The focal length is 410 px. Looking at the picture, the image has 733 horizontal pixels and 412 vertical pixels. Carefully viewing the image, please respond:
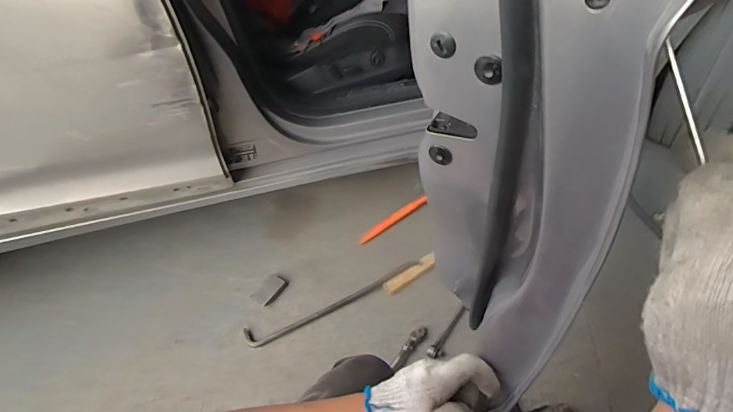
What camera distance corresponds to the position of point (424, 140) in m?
1.197

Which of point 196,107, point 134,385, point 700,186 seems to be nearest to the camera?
point 700,186

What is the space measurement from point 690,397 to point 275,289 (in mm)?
1027

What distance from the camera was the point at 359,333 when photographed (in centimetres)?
103.7

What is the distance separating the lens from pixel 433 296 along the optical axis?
1.099 meters

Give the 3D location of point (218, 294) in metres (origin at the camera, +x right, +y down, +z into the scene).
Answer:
(-0.420, 0.250, 1.157)

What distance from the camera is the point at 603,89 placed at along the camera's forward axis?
19.3cm

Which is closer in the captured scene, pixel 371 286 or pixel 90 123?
pixel 90 123

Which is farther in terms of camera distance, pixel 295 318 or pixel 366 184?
pixel 366 184

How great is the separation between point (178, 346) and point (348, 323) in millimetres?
445

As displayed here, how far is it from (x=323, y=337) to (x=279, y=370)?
0.429ft

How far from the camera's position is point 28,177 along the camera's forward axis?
0.862 metres

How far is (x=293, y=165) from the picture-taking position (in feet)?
3.571

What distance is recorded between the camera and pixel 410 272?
3.740ft

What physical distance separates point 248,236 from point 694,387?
1234 mm

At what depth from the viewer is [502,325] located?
391mm

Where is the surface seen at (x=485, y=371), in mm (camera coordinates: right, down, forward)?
(120, 167, 412)

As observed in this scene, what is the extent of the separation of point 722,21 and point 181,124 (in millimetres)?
1399

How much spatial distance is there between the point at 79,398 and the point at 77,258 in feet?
1.406

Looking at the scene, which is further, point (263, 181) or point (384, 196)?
point (384, 196)

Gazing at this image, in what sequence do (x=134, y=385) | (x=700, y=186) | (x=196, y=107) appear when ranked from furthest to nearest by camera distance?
(x=134, y=385) > (x=196, y=107) > (x=700, y=186)

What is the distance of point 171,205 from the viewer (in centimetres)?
105.8

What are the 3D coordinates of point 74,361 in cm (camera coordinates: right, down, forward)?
(-76.4, 40.7, 106.7)
